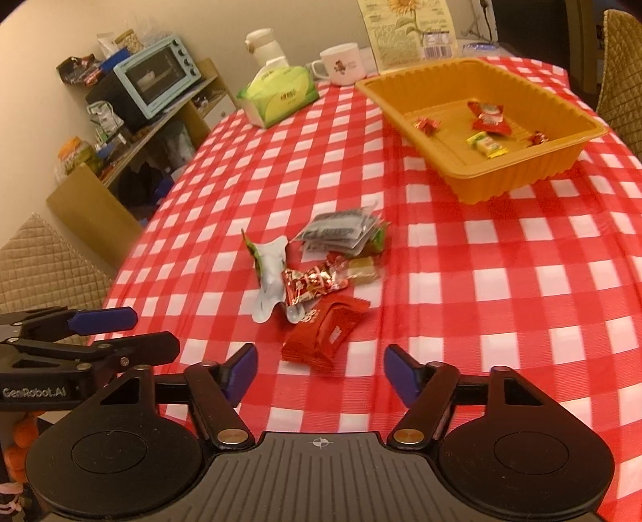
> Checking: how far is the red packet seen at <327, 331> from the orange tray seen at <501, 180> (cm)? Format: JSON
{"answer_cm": 21}
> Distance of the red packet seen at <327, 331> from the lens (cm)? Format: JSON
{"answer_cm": 21}
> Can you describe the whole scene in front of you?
I'm looking across a table with a checked cloth, with a small pile of wrapped snacks in the middle and a plastic tray holding a few more at the far right. Behind them are a mug, a tissue pack and a sunflower-decorated bag or sheet, and a shelf with a small oven-like appliance stands to the left. Black gripper parts are visible along the bottom and left edge.
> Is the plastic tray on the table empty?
No, it has wrapped snacks in it.
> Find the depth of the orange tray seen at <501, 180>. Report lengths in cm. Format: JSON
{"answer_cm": 23}
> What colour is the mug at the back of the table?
Mostly white
